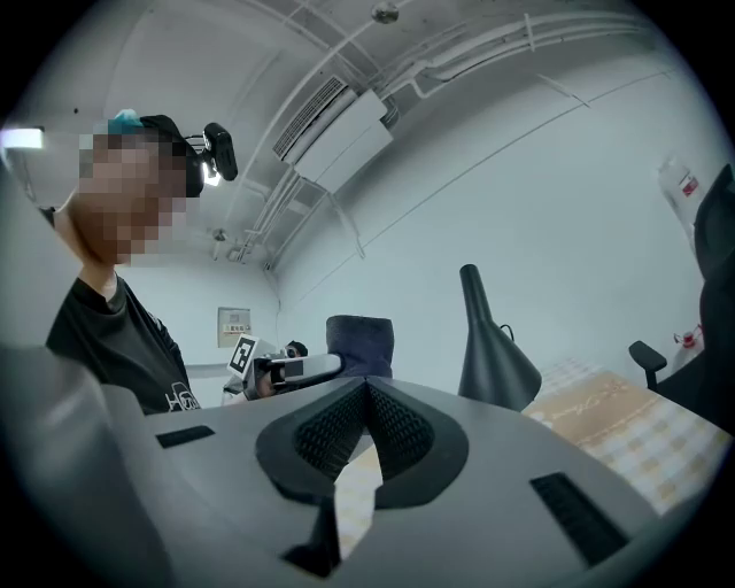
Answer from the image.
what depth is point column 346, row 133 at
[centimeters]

121.0 cm

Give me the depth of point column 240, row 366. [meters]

0.213 m

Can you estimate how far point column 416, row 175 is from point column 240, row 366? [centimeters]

176.2 cm

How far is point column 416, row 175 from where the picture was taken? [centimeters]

136.5 cm

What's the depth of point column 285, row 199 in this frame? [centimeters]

188.8 cm

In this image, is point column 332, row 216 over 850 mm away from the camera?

yes

